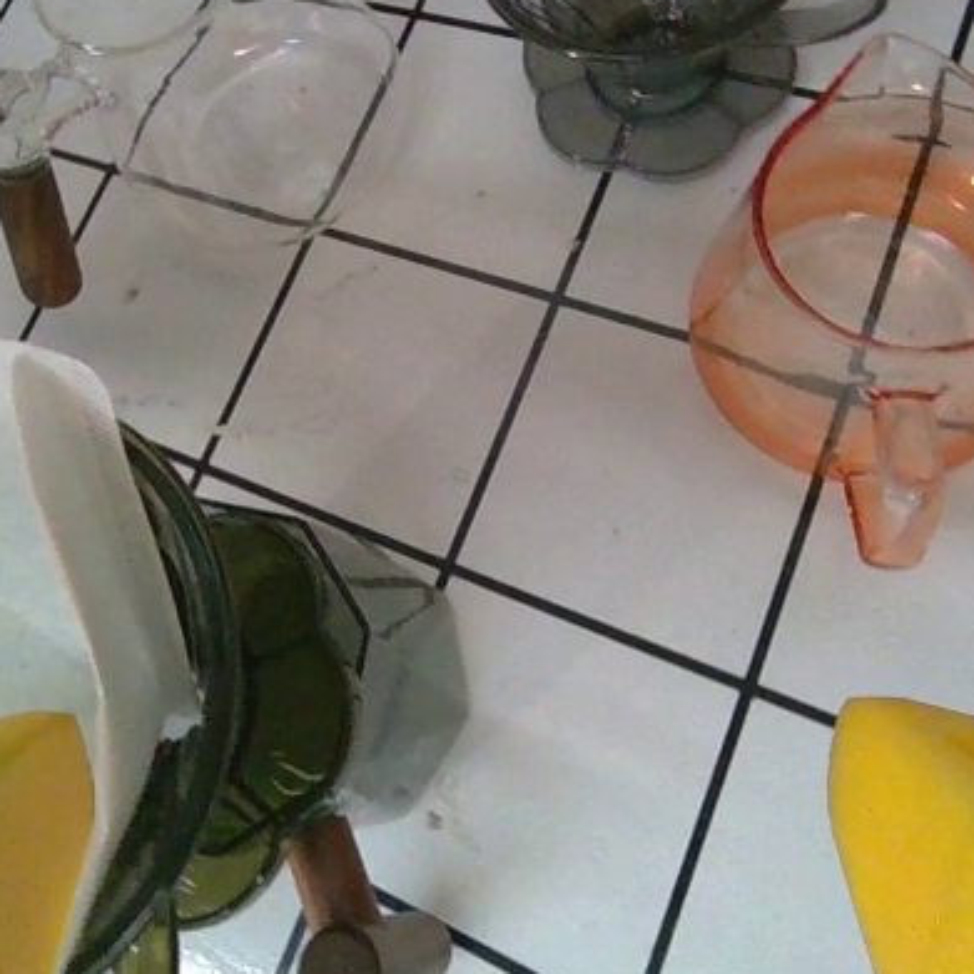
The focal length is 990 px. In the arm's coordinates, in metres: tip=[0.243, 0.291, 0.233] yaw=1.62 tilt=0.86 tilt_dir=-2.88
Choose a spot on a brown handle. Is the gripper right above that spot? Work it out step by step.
Brown handle: at (26, 193)
Spot straight below the gripper: (627, 772)
Error right in the picture ≈ -0.168 m
Error up in the picture ≈ 0.174 m
Picture right, in the arm's axes = (cos(yaw), sin(yaw)) = (cos(1.62), sin(1.62)) = (-0.049, 0.999)
Picture up, in the arm's axes = (-sin(yaw), cos(yaw)) = (-0.999, -0.049)
Move = error right × picture right + error up × picture up = -0.168 × (-0.049, 0.999) + 0.174 × (-0.999, -0.049) = (-0.166, -0.176) m
Target = tip + move = (0.243, 0.291) + (-0.166, -0.176) = (0.077, 0.115) m
Distance to move = √((-0.166)² + (-0.176)²) = 0.242 m
Lined up (within 0.02 m)? 0.242 ≥ 0.02, so no
